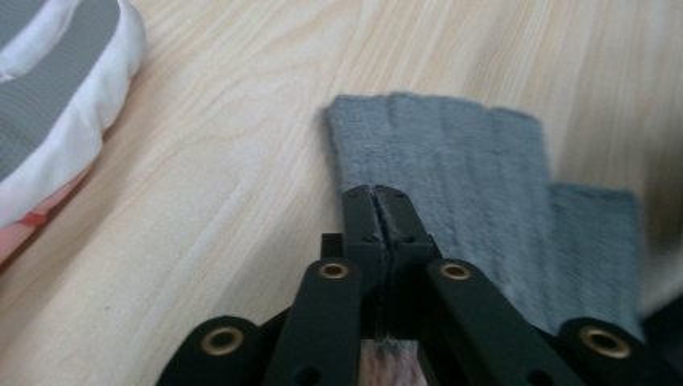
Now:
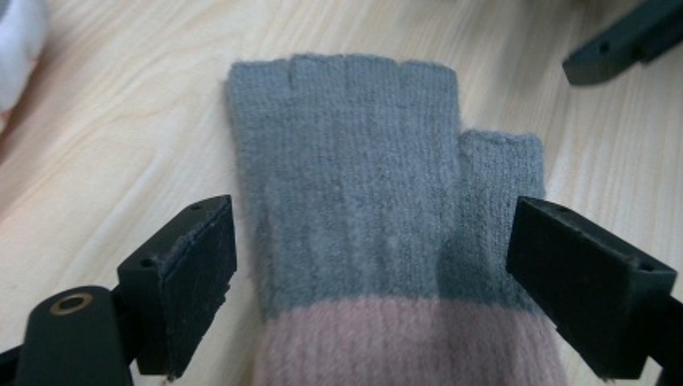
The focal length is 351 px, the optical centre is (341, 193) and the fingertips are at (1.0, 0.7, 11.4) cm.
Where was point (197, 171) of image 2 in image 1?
[281, 198]
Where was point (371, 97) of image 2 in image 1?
[468, 141]
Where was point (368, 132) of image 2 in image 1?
[470, 177]
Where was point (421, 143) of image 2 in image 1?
[518, 192]
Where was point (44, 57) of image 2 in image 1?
[136, 75]
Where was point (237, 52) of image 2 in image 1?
[315, 79]
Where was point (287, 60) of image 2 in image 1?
[386, 96]
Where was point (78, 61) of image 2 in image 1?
[161, 80]
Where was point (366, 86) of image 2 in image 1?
[462, 129]
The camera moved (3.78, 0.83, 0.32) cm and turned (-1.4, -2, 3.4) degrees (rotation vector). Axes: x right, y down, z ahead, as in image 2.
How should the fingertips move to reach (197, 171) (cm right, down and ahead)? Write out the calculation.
Same point in image 1: (281, 198)
Lens distortion: small
With the camera's turn undone = (281, 198) rotated by (1.4, 2, -3.4) degrees = (294, 193)
Disparity in x = 294 - 197 = 97 px
Pixels from centre = 294 - 341 = -47 px
Depth = (focal length · move right - pixels from centre · move ahead) / disparity = (351 · 3.78 - (-47) · 0.32) / 97 = (1326.78 - (-15.04)) / 97 = 1341.82 / 97 = 13.8 cm
Right of the camera = (x - centre x) · depth / focal length = (197 - 341) · 13.8 / 351 = -5.7 cm
Down from the camera = (y - centre y) · depth / focal length = (171 - 193) · 13.8 / 351 = -0.9 cm
Offset = (right, down, depth) - fingertips = (-5.7, -0.9, 13.8) - (1.0, 0.7, 11.4) = (-6.7, -1.6, 2.4) cm
Would closing now pinch that exact spot? no
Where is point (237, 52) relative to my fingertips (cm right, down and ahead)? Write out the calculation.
Same point in image 1: (315, 79)
Lens distortion: small
With the camera's turn undone = (315, 79) rotated by (1.4, 2, -3.4) degrees = (320, 71)
Disparity in x = 320 - 237 = 83 px
Pixels from centre = 320 - 341 = -21 px
Depth = (focal length · move right - pixels from centre · move ahead) / disparity = (351 · 3.78 - (-21) · 0.32) / 83 = (1326.78 - (-6.72)) / 83 = 1333.5 / 83 = 16.1 cm
Right of the camera = (x - centre x) · depth / focal length = (237 - 341) · 16.1 / 351 = -4.8 cm
Down from the camera = (y - centre y) · depth / focal length = (52 - 193) · 16.1 / 351 = -6.5 cm
Offset = (right, down, depth) - fingertips = (-4.8, -6.5, 16.1) - (1.0, 0.7, 11.4) = (-5.8, -7.2, 4.7) cm
Would closing now pinch that exact spot? no
